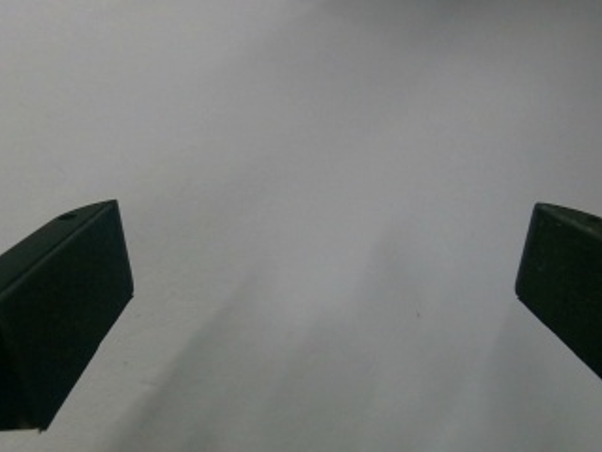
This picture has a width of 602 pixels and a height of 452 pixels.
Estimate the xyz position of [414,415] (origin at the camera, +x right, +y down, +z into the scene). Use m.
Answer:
(0.033, 0.054, 0.117)

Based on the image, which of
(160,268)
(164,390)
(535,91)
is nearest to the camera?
(164,390)

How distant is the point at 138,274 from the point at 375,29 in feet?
0.615

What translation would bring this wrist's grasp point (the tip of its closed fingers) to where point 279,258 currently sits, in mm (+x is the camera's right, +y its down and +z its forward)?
(-16, 5, 31)

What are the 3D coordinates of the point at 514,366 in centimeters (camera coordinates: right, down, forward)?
(6.6, 4.4, 12.7)

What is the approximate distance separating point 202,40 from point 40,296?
0.621ft

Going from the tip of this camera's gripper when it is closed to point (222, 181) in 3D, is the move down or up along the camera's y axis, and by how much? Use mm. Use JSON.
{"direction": "up", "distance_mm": 24}

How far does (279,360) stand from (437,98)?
147mm

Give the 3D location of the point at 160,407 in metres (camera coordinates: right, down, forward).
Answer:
(-0.040, 0.051, 0.114)

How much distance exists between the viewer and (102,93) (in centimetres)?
19.0

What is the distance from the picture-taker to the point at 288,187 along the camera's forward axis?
0.533ft

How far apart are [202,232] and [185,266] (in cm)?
1.5

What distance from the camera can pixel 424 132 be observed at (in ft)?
0.605

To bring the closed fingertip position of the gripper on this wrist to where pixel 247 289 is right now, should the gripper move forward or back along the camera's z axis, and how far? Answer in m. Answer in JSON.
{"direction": "forward", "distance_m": 0.024}

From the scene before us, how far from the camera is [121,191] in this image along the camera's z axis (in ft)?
0.516

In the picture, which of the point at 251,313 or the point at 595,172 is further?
the point at 595,172

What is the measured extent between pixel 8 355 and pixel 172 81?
164 millimetres

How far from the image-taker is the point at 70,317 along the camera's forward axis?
7.2cm

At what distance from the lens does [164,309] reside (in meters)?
0.131

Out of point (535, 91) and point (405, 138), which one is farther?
point (535, 91)

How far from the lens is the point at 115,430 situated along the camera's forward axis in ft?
0.361

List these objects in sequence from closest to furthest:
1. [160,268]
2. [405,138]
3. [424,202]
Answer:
[160,268] < [424,202] < [405,138]

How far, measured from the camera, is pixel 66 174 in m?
0.161

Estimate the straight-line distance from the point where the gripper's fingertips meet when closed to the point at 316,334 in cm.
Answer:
3.3

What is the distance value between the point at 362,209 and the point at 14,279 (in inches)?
4.67

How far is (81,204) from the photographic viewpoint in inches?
6.02

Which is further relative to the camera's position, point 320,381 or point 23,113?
point 23,113
